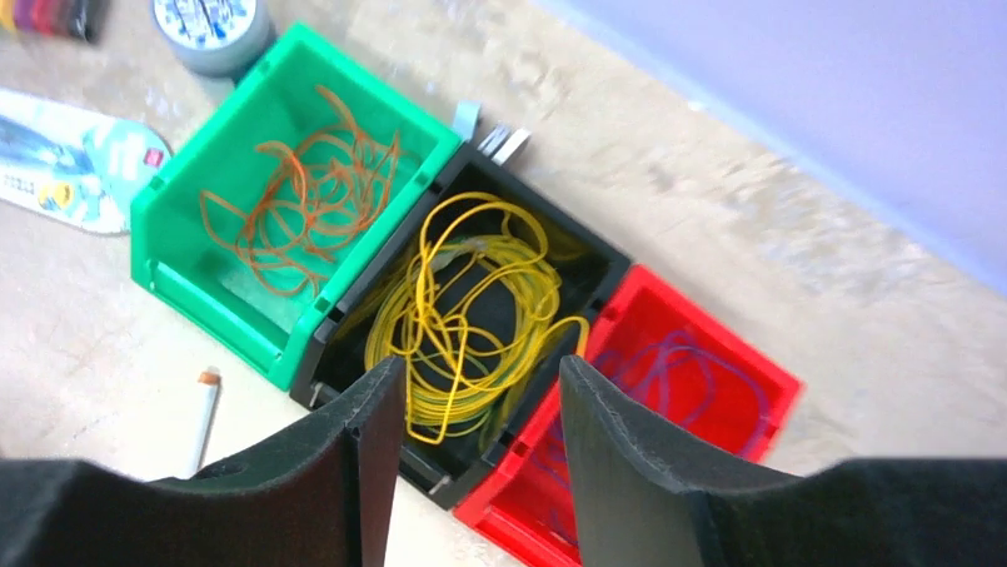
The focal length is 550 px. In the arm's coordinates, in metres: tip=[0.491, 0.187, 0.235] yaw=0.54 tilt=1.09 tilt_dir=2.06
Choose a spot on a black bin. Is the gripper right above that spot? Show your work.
Black bin: pixel (445, 468)
Spot straight below the gripper: (456, 392)
Offset right in the image ≈ -0.008 m
Offset up in the image ≈ -0.046 m
Image right, in the arm's axes = (cos(yaw), sin(yaw)) = (cos(0.54), sin(0.54)) = (0.858, 0.514)
Image up, in the arm's axes = (-sin(yaw), cos(yaw)) = (-0.514, 0.858)
Move = offset right · image right + offset up · image up = -0.008 · (0.858, 0.514) + (-0.046) · (-0.514, 0.858) = (0.017, -0.044) m
Target = tip + move = (0.491, 0.187) + (0.017, -0.044) = (0.508, 0.143) m
Length of the move = √(0.017² + (-0.044)²) = 0.047 m
Lined up (within 0.02 m)? 0.047 ≥ 0.02, so no
